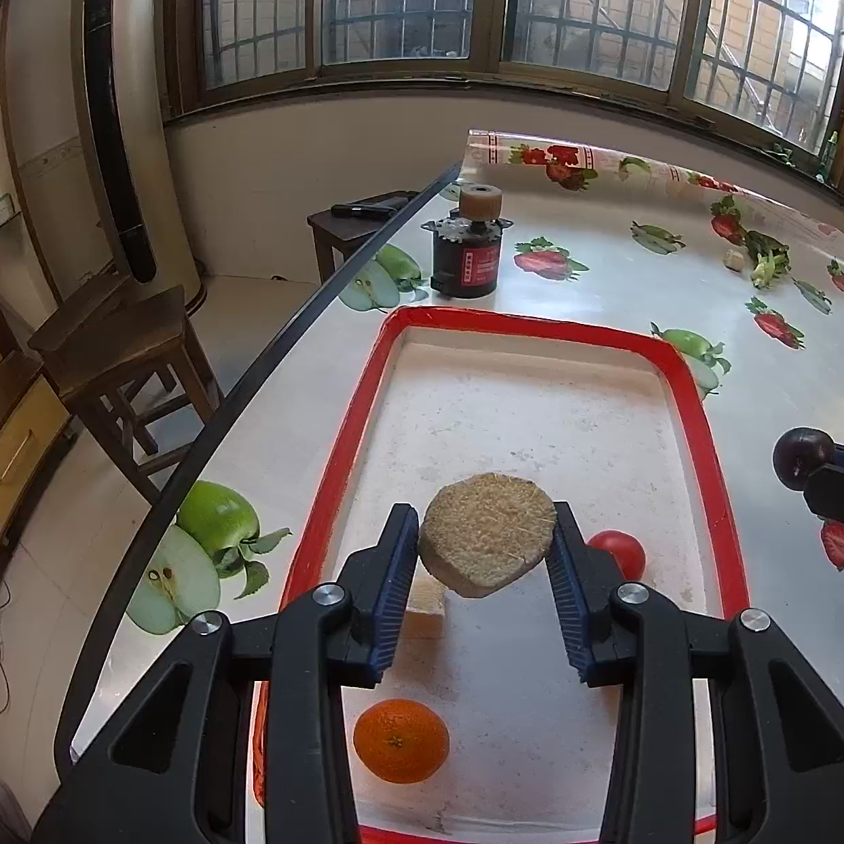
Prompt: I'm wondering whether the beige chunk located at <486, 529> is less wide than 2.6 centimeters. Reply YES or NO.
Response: NO

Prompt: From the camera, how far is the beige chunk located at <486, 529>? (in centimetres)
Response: 10.5 centimeters

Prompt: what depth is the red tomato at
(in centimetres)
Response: 17.5 centimeters

